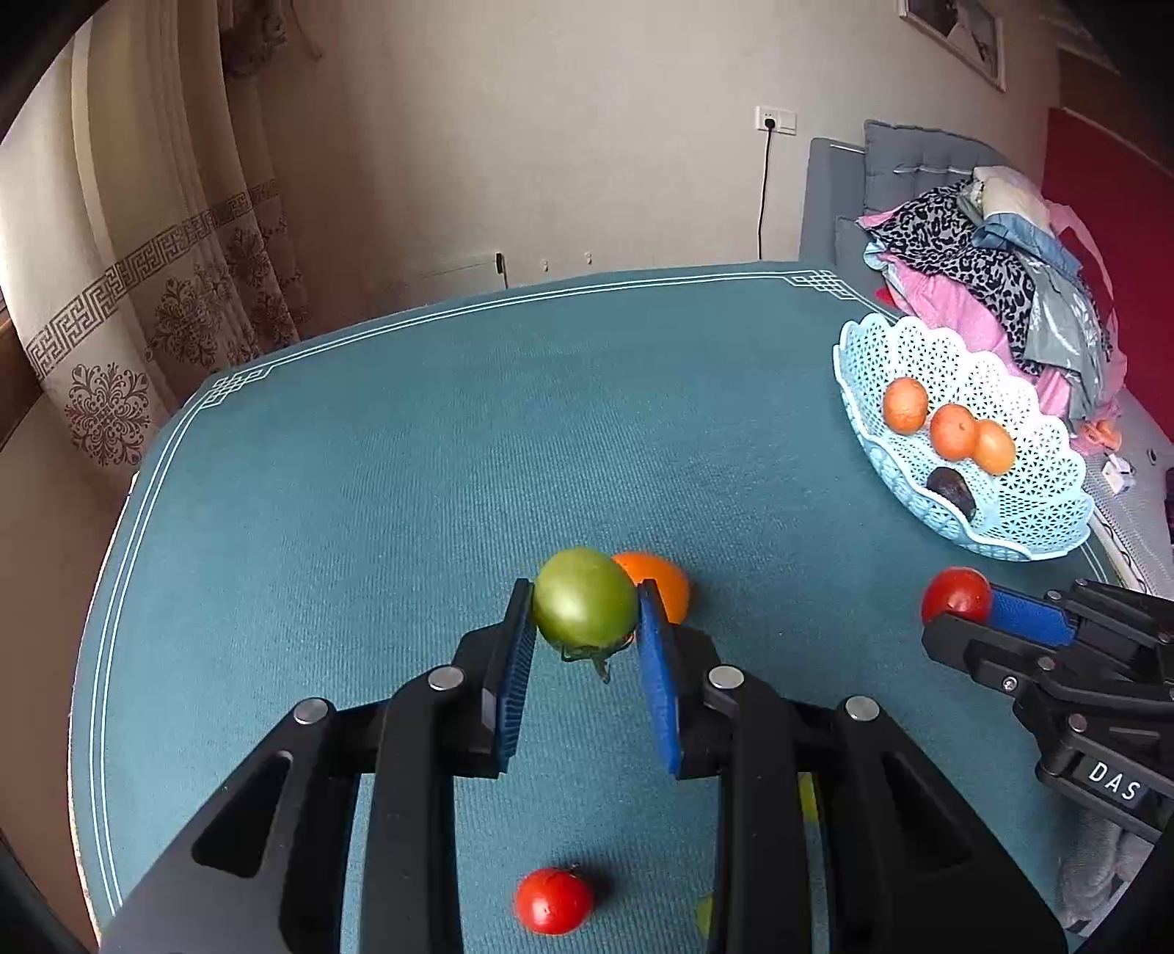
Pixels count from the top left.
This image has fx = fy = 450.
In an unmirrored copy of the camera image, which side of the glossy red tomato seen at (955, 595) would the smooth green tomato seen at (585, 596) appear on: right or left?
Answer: left
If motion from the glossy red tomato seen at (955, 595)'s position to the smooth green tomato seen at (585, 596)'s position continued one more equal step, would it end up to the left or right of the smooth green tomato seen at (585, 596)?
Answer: left
